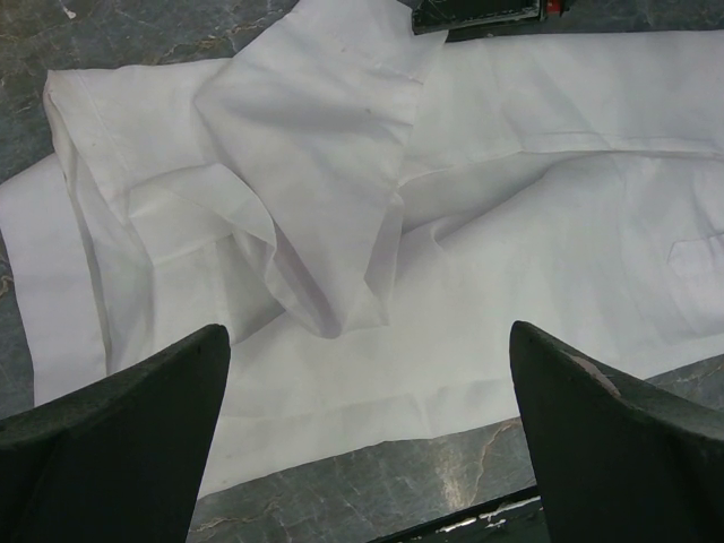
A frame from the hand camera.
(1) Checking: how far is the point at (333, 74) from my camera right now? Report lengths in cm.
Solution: 32.2
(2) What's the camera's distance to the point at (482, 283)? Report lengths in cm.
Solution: 31.4
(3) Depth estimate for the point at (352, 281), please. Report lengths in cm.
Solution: 27.9
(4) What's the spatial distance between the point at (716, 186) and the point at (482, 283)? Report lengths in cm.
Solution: 22.9
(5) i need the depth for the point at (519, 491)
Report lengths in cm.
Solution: 34.8
